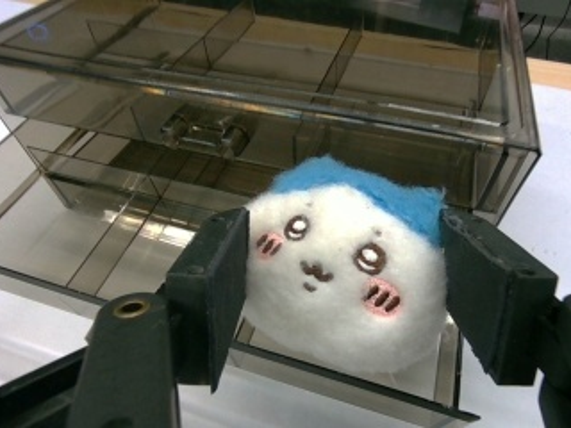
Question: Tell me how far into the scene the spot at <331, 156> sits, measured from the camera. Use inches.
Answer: 5.7

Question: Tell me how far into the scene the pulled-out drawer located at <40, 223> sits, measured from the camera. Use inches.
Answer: 9.1

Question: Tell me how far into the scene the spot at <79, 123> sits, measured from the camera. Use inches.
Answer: 7.2

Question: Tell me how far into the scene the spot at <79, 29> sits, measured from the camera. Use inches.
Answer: 8.4

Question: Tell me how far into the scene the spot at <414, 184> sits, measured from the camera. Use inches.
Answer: 5.6

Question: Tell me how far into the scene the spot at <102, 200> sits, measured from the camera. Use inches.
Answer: 9.4

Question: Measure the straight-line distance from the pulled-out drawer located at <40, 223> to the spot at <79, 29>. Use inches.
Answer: 4.3

